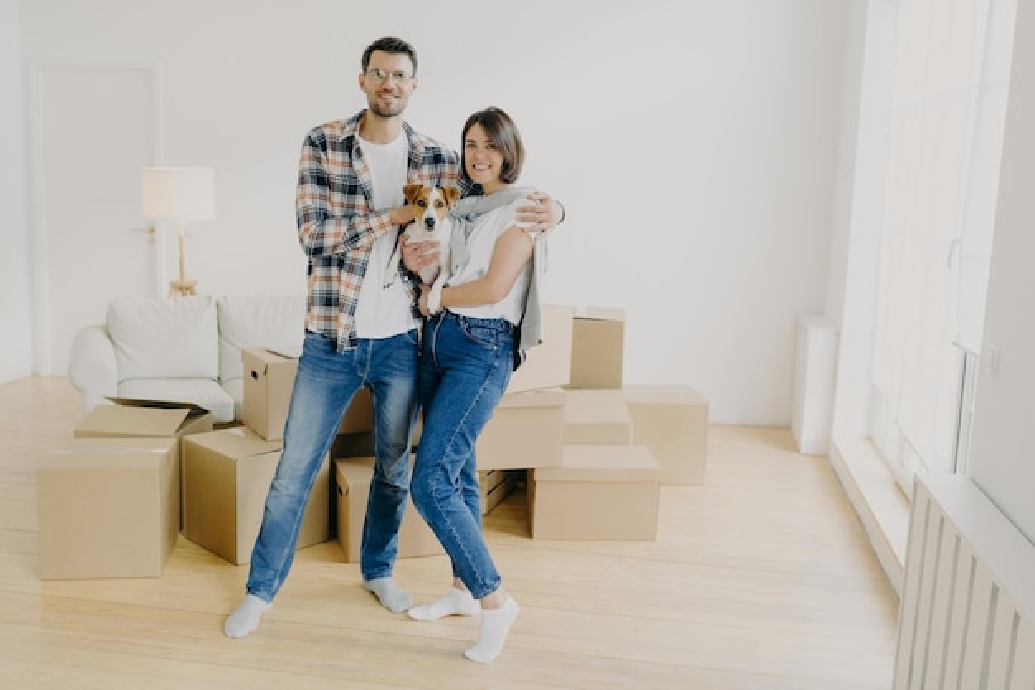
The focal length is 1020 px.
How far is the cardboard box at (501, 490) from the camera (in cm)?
412.5
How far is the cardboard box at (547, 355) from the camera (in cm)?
368.0
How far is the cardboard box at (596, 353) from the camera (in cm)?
447.3
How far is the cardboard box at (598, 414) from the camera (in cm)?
407.8
